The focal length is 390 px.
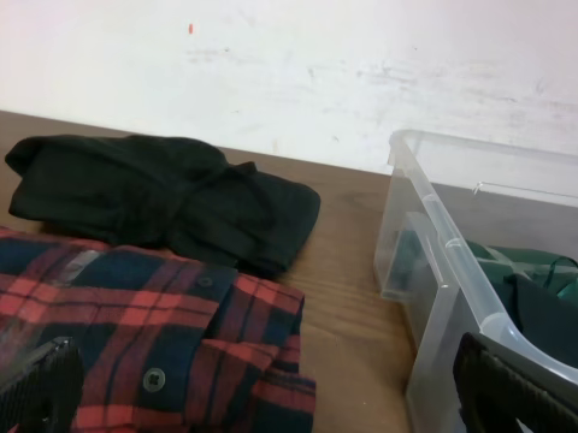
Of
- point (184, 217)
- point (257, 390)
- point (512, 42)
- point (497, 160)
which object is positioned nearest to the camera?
point (257, 390)

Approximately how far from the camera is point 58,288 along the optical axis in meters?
0.23

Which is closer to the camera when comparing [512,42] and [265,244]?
[265,244]

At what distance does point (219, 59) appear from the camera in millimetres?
550

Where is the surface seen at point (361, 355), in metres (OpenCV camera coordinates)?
(0.056, 0.109, 0.311)

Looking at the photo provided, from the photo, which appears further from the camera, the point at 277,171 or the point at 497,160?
the point at 277,171

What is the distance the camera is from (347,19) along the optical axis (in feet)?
1.69

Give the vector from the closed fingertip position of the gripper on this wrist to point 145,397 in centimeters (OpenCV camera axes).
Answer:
(-6.1, 5.3, 8.6)

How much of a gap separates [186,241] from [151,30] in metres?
0.37

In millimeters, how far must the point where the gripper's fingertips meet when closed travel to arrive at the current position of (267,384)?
164

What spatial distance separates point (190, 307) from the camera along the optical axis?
226mm

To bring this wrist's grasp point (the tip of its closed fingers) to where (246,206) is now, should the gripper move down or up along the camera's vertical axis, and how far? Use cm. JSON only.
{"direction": "up", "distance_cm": 4.4}

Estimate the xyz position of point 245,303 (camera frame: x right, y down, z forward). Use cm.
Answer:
(-2.9, 5.7, 25.2)

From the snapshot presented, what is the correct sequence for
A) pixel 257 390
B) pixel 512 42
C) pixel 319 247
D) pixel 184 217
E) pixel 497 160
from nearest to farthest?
pixel 257 390, pixel 184 217, pixel 497 160, pixel 319 247, pixel 512 42

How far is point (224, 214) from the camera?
1.141 ft

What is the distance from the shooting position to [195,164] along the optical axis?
41.0cm

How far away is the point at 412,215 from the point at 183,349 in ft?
0.61

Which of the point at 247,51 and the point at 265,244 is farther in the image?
the point at 247,51

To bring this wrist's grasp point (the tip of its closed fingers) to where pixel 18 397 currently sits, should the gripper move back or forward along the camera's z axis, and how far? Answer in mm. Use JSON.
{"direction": "back", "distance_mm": 27}

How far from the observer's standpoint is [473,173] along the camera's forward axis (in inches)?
14.87

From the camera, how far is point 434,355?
0.25m

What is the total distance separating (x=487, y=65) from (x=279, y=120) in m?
0.28

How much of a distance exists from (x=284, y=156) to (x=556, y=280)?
390 millimetres

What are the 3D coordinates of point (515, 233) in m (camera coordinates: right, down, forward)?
(0.227, 0.018, 0.409)

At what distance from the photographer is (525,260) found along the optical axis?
353 mm

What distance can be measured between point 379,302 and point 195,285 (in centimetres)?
19.0

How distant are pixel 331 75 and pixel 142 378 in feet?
1.56
